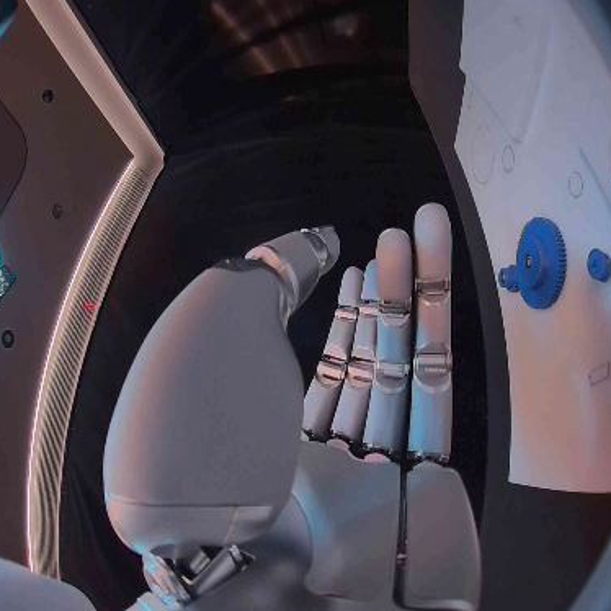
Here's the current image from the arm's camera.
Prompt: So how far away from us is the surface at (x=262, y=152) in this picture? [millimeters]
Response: It's 1059 mm away.

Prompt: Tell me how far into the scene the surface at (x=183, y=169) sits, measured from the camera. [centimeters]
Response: The depth is 123.9 cm.

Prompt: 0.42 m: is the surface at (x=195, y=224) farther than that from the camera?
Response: Yes

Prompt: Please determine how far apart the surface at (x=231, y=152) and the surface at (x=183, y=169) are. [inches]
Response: It comes to 15.4 in.

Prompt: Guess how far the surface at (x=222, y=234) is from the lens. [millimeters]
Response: Maybe 941 mm.

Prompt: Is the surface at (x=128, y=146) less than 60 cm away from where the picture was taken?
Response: No

